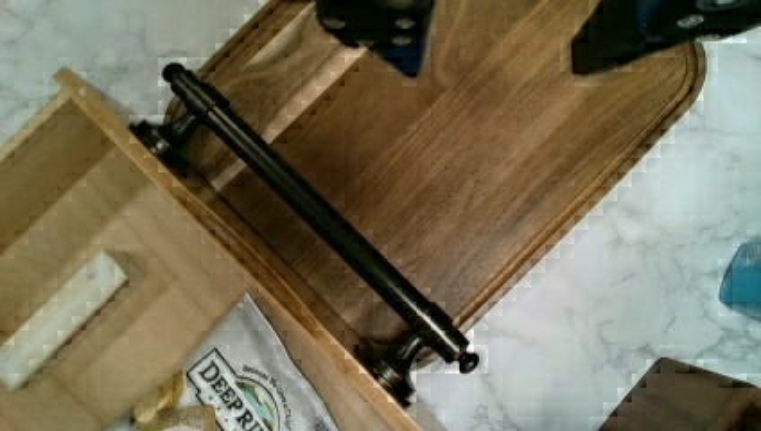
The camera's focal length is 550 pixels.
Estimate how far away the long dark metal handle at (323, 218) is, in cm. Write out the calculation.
Actual size ≈ 30.0 cm
Opposite edges: (168, 66), (475, 366)
Apparent size = √((475 - 168)² + (366 - 66)²) = 429 px
Distance = focal length · actual size / apparent size = 550 · 30.0 / 429 = 38.5 cm
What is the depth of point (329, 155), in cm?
46.1
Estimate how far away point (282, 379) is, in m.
0.402
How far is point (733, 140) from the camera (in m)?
0.454
